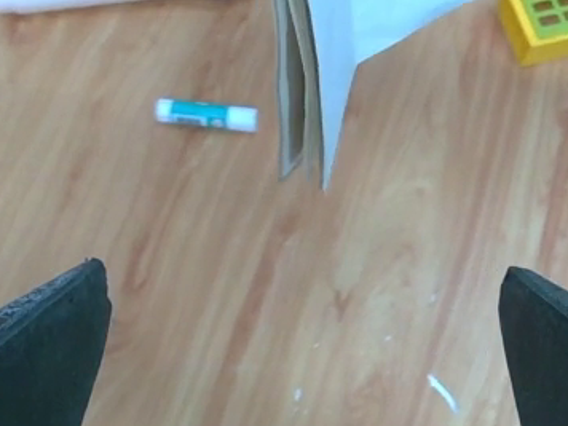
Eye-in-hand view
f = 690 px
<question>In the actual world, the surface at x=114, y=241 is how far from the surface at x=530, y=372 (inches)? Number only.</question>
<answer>18.1</answer>
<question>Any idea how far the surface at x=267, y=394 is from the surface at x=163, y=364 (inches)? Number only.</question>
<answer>3.2</answer>
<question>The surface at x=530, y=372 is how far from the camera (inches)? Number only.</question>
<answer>5.0</answer>
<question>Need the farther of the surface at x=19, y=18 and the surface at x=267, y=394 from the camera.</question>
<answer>surface at x=19, y=18</answer>
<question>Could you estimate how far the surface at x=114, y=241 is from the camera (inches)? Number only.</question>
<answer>21.7</answer>
